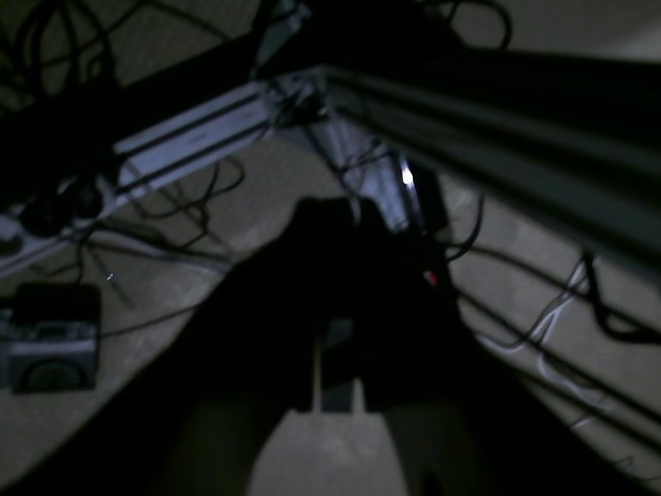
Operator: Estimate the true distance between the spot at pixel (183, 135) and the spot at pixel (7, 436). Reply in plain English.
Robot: I'd say 46.9 centimetres.
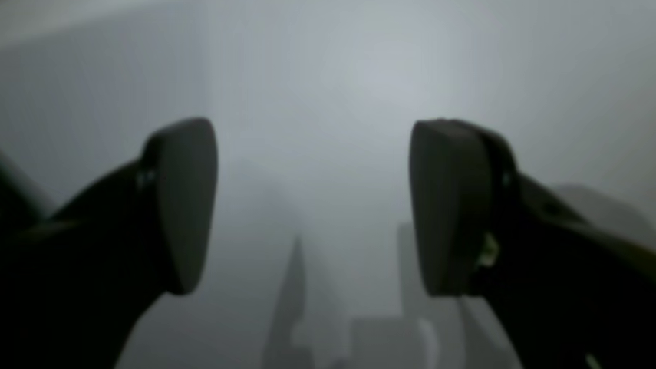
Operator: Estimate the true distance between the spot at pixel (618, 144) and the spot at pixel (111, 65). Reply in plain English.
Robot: I'd say 35.5 centimetres.
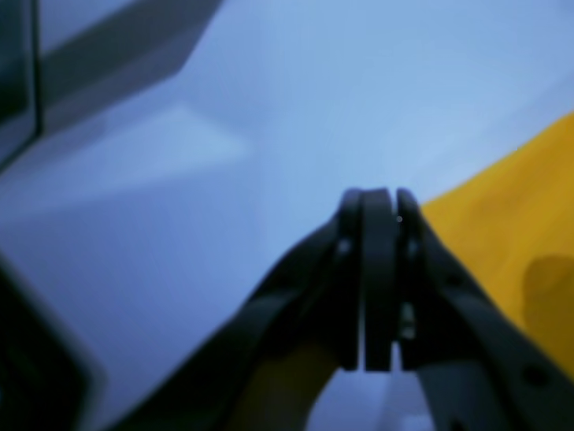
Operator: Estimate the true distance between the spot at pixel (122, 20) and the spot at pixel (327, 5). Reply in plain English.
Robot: I'd say 25.1 centimetres.
